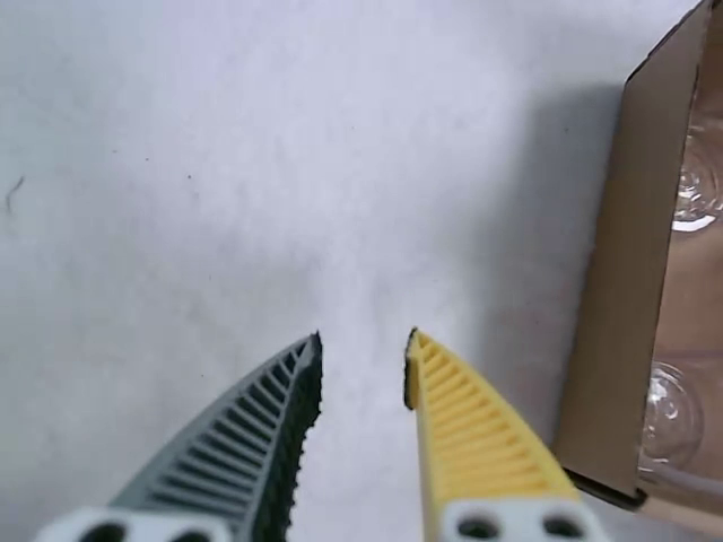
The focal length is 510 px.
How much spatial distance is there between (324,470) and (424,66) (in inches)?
5.86

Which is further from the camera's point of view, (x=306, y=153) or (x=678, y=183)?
(x=306, y=153)

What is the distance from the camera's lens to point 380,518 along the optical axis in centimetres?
16.2

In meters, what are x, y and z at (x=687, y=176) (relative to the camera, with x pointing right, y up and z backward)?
(0.116, 0.034, -0.182)

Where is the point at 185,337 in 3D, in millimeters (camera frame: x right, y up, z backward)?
(-59, -22, -171)

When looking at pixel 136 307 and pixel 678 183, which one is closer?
pixel 678 183

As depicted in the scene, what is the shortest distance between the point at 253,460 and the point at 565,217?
0.467 ft

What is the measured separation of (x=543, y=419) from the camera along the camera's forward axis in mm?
170

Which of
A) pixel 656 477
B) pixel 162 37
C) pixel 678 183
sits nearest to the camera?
pixel 678 183

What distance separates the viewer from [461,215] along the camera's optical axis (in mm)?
182

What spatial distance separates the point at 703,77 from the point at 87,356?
0.740 ft

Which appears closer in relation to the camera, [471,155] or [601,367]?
[601,367]

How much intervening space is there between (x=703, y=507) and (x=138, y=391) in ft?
0.538

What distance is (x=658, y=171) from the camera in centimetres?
15.0

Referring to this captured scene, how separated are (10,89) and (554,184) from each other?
0.201m

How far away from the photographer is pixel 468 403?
104mm

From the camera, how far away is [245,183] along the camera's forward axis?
182mm

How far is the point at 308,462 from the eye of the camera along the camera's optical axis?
164 millimetres

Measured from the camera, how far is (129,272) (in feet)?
0.573

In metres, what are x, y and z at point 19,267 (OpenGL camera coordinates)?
(-0.116, 0.002, -0.174)

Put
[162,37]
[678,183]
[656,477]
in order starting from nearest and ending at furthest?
1. [678,183]
2. [656,477]
3. [162,37]

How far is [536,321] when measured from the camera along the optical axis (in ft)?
0.577
